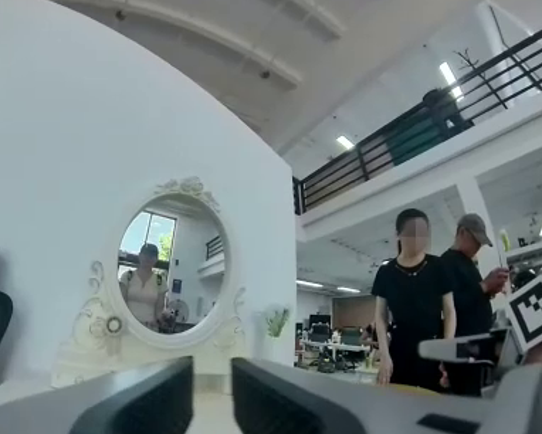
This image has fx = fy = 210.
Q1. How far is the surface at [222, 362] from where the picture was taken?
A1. 27.7 inches

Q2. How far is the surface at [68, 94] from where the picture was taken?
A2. 27.9 inches

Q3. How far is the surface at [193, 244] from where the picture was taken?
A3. 34.3 inches

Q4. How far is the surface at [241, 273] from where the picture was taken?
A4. 36.3 inches

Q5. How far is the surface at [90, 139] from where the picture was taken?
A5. 27.9 inches

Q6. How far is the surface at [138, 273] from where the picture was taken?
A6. 26.4 inches

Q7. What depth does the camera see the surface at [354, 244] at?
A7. 154.4 inches

